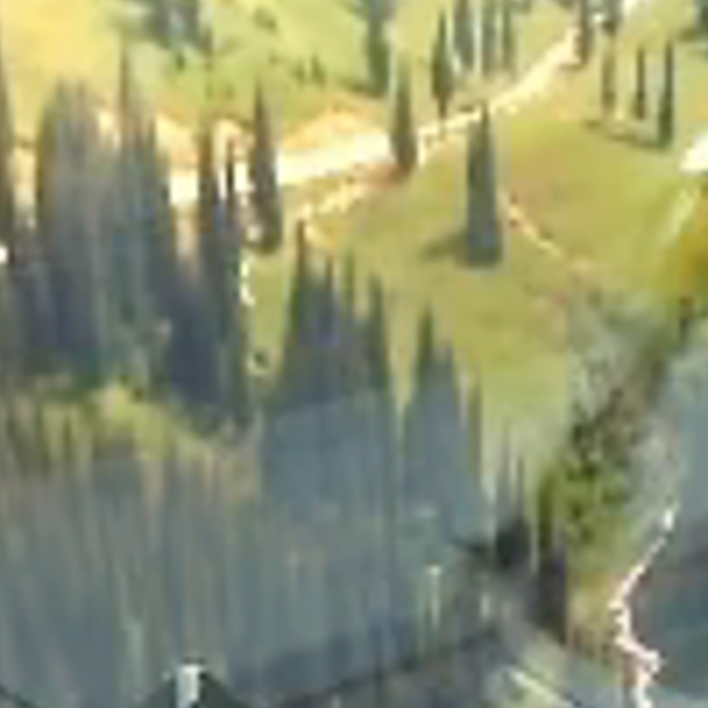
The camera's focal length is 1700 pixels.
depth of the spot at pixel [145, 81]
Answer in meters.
The spot at pixel [145, 81] sits 0.352 meters from the camera.

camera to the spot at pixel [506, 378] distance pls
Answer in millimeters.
The spot at pixel [506, 378] sits 444 millimeters from the camera.

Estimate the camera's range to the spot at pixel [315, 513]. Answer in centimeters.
The camera sees the spot at pixel [315, 513] at a depth of 40.3 centimeters.

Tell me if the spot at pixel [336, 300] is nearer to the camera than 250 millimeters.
no

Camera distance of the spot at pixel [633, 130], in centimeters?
The distance between the lens and the spot at pixel [633, 130] is 46.3 centimeters.

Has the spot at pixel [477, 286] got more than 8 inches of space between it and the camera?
yes

